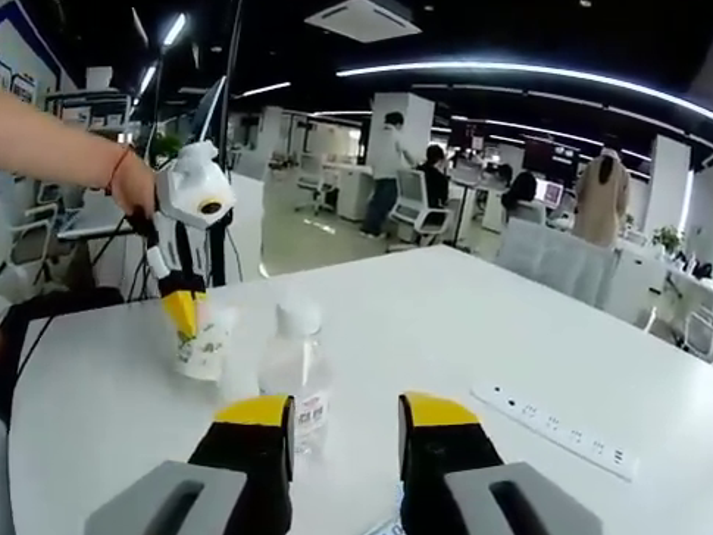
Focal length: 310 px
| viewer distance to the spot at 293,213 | 15 ft |
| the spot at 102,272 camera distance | 5 ft |
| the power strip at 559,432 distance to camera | 1 ft |
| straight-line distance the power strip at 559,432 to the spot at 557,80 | 16 ft |
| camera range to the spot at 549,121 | 14 ft |
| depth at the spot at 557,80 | 10 ft |
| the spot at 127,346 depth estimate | 1 ft |
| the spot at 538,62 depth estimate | 9 ft |
